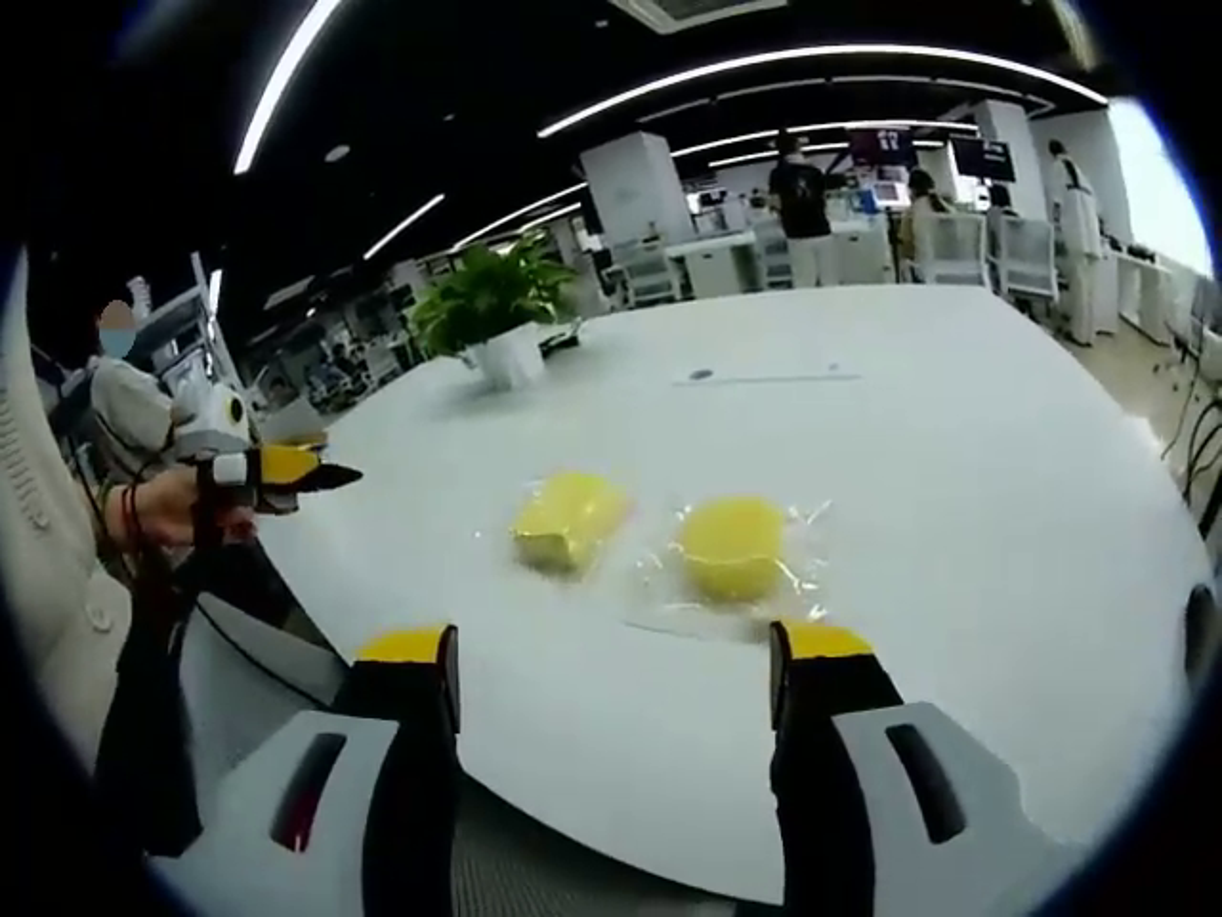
<question>Please work out how wide the squarish block @ (568, 522) is.
a) 15.7 centimeters
b) 8.6 centimeters</question>
<answer>b</answer>
<question>How distant is the squarish block @ (568, 522) from the round block @ (736, 547)?
a) 15.0 centimeters
b) 9.9 centimeters</question>
<answer>a</answer>
